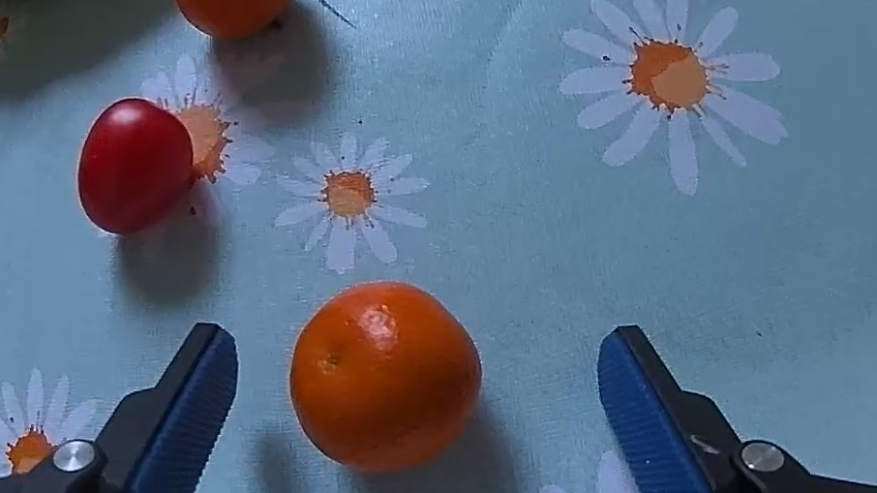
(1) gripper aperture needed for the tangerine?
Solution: 35 millimetres
